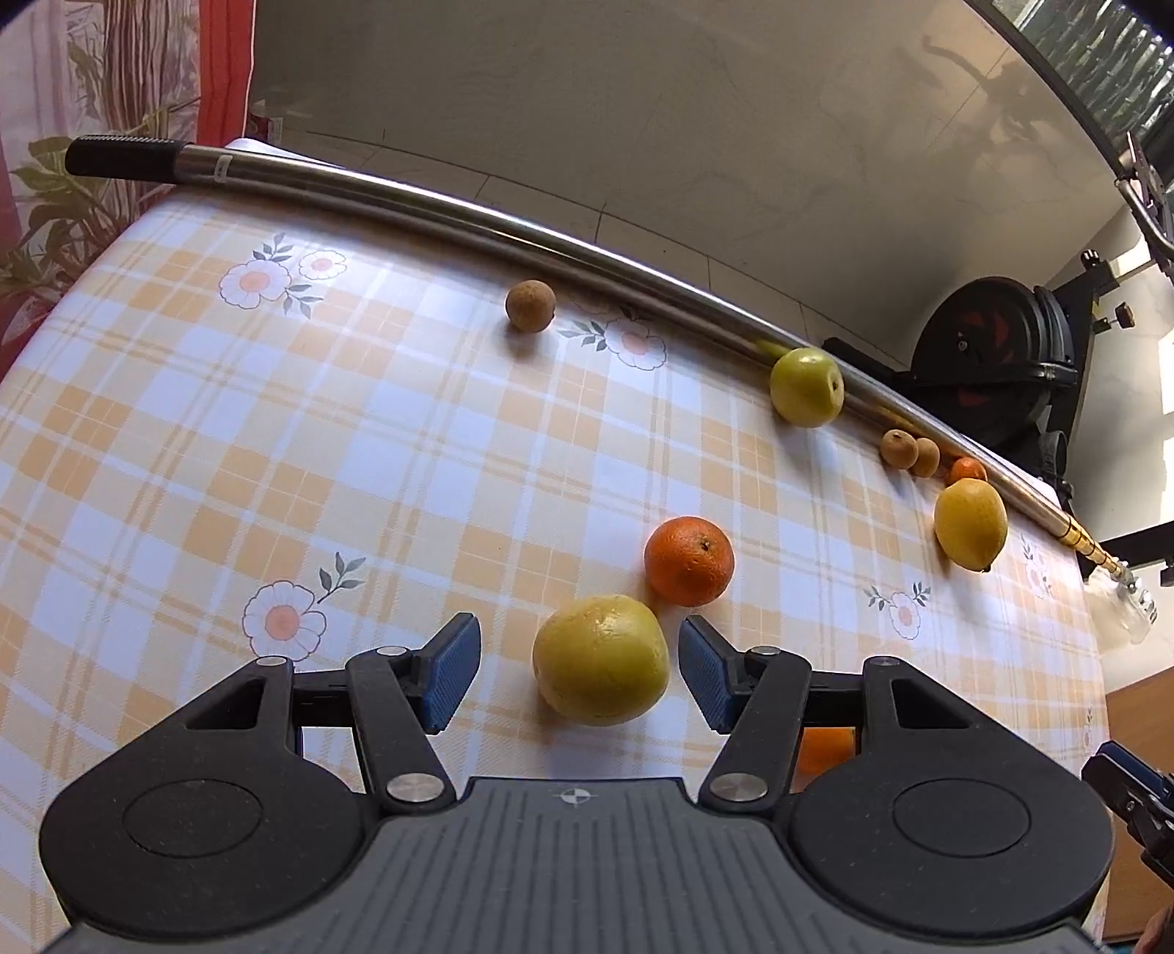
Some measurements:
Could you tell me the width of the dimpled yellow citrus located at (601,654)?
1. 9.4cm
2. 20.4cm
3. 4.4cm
3
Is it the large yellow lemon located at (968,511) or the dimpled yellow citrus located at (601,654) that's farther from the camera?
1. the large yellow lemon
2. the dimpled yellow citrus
1
